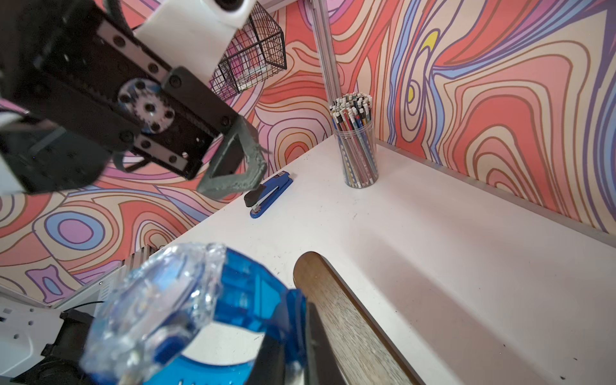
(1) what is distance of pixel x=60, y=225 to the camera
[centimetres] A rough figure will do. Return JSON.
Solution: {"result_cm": 52}
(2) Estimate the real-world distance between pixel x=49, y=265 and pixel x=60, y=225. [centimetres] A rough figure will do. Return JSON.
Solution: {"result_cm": 12}
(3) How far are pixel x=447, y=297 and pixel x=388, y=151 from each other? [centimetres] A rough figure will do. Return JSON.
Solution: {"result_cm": 36}
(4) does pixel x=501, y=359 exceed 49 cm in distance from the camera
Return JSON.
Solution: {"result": false}
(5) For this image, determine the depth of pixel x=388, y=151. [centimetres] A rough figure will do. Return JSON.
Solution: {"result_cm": 58}
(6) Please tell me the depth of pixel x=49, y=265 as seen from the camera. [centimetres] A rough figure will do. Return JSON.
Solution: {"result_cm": 55}
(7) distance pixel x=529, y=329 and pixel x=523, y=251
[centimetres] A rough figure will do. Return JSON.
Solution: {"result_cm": 11}
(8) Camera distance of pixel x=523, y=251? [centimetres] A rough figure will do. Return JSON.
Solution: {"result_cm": 33}
